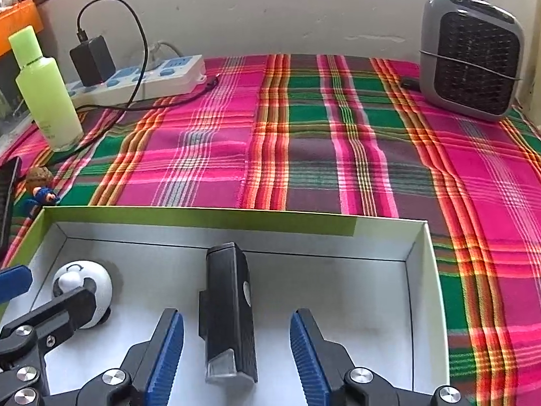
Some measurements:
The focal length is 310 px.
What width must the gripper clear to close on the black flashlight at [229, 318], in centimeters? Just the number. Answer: 2.4
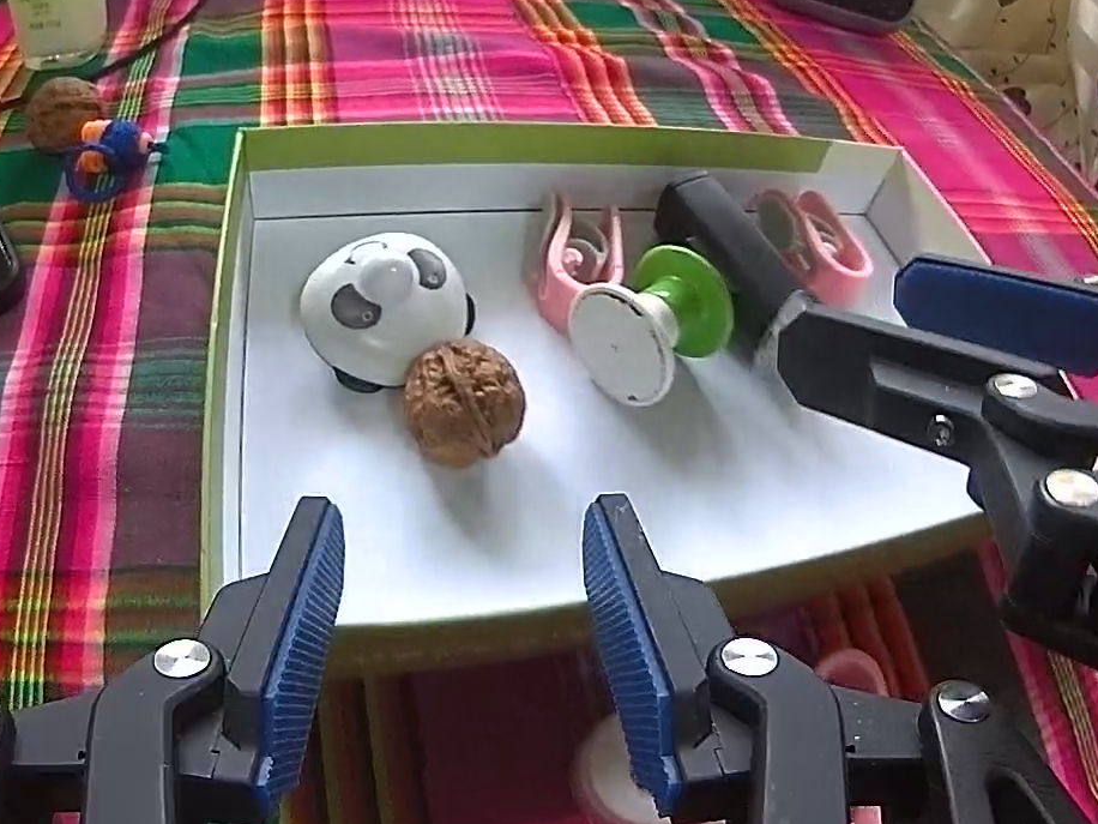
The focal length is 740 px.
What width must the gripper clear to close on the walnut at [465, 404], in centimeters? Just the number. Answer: 2.8
